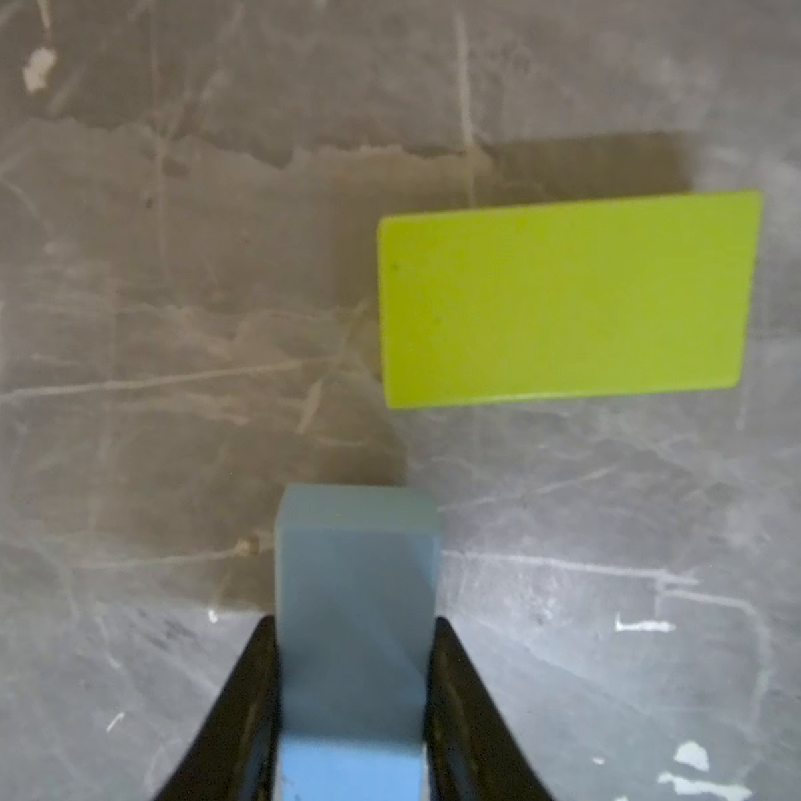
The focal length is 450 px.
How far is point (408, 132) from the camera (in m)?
0.083
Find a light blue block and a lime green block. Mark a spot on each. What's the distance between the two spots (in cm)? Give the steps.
Light blue block: pixel (357, 538), depth ≈ 7.6 cm
Lime green block: pixel (557, 298), depth ≈ 7.4 cm
Gap in the image plane ≈ 5.0 cm
Depth gap = 7.6 − 7.4 = 0.2 cm
Distance = √(gap in the image plane² + depth gap²) = √(5.0² + 0.2²) = 5.0 cm
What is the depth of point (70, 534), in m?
0.102
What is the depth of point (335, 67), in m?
0.081
